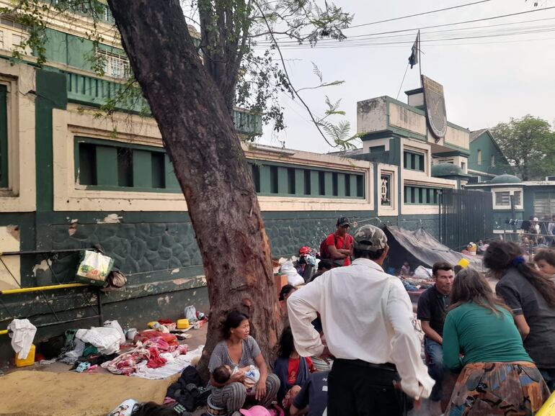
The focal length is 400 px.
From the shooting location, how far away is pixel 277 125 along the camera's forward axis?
6.13m

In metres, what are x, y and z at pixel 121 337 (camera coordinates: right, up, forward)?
(-2.07, -1.73, 5.34)

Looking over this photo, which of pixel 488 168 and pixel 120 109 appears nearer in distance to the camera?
pixel 120 109

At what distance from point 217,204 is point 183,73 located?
132 centimetres

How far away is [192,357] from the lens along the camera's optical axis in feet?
16.8

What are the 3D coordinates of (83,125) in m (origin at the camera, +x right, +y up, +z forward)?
(-2.67, 1.14, 5.55)

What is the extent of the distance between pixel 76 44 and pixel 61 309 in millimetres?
7339

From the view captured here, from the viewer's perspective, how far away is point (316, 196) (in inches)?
384

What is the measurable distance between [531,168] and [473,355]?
37.2 meters

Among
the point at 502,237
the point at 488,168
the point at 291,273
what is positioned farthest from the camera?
the point at 488,168

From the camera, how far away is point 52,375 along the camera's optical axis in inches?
173

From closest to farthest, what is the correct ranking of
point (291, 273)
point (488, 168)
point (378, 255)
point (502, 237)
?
point (378, 255) → point (291, 273) → point (502, 237) → point (488, 168)

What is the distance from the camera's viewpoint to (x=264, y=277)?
13.5 ft

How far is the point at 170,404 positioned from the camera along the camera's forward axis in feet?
12.3

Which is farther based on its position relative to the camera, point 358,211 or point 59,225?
point 358,211

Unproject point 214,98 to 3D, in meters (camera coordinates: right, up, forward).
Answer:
(-0.64, 1.12, 4.11)

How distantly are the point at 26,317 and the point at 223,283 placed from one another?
2810 millimetres

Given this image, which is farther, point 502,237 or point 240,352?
point 502,237

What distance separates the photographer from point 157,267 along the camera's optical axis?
6375 mm

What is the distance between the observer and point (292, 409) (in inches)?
124

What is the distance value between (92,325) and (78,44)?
7.54 metres

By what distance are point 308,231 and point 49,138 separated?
5714 mm

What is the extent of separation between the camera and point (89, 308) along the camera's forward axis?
5.52 metres
